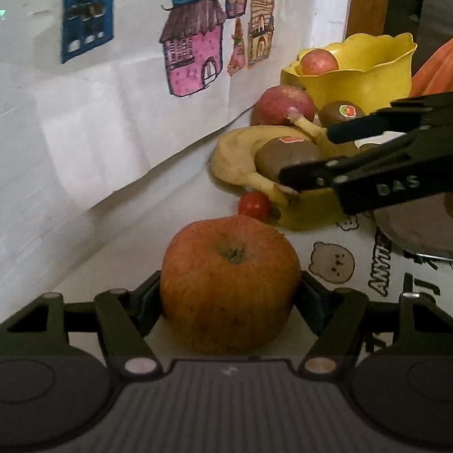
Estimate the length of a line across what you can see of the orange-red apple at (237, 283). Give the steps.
True size ≈ 5.6 cm
Endpoints: (160, 282), (297, 285)
Apparent size = √((297 - 160)² + (285 - 282)²) = 137 px
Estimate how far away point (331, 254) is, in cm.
20.7
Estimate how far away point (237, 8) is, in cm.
24.1
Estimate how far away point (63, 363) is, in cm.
5.4
